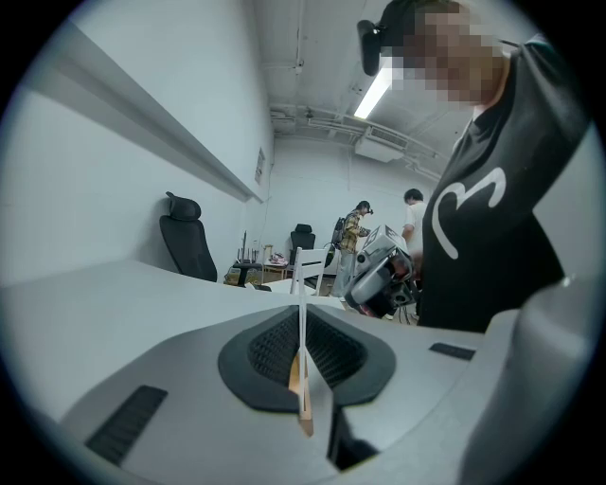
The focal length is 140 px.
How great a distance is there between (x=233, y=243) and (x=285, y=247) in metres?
1.110

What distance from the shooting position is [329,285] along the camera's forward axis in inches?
98.18

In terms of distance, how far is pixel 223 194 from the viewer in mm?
1311

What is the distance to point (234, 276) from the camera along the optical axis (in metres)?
1.653

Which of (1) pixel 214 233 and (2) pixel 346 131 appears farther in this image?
(2) pixel 346 131

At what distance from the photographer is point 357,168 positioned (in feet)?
8.745

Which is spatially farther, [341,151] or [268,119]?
[341,151]

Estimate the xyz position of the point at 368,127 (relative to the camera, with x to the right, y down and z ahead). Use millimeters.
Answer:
(1149, -1960, 1939)

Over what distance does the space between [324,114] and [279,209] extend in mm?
1870

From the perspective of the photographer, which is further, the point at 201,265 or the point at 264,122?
the point at 264,122

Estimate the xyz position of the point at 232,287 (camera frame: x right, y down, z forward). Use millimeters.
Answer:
(-241, 161, 455)

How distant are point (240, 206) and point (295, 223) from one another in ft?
3.663

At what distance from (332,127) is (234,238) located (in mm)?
2467

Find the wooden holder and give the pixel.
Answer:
(296,381)

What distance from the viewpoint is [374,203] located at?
275.5 centimetres

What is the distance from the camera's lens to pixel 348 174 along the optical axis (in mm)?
2665

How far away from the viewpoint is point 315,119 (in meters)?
2.036

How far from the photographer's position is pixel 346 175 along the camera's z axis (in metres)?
2.664

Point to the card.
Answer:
(303,331)
